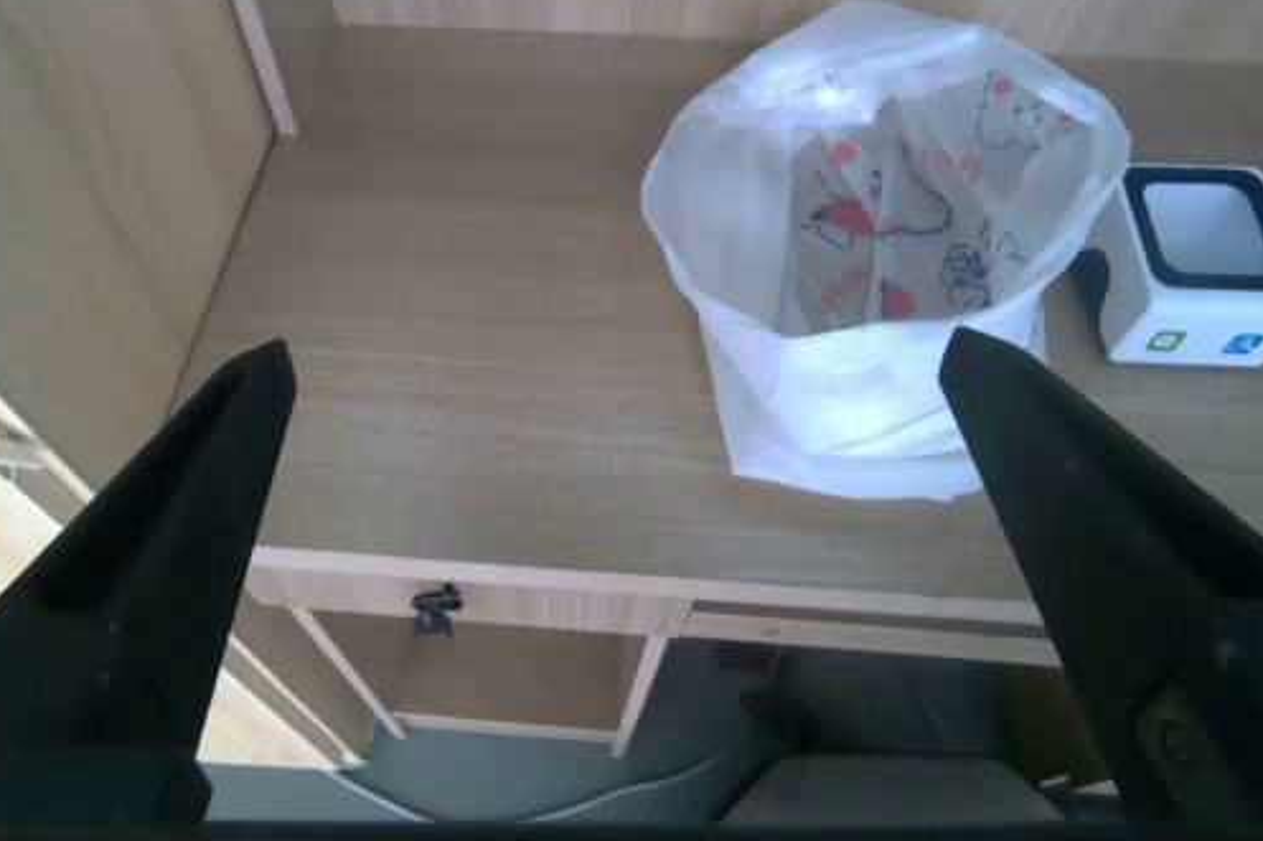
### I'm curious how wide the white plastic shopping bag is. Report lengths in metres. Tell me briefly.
I'd say 0.240 m.

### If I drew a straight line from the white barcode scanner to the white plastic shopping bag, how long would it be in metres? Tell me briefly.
Roughly 0.262 m in a straight line.

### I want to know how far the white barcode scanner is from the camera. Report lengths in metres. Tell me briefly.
Around 0.479 m.

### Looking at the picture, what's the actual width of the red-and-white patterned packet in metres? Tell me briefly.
Around 0.239 m across.

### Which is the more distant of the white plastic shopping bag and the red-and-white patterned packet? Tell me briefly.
Probably the red-and-white patterned packet.

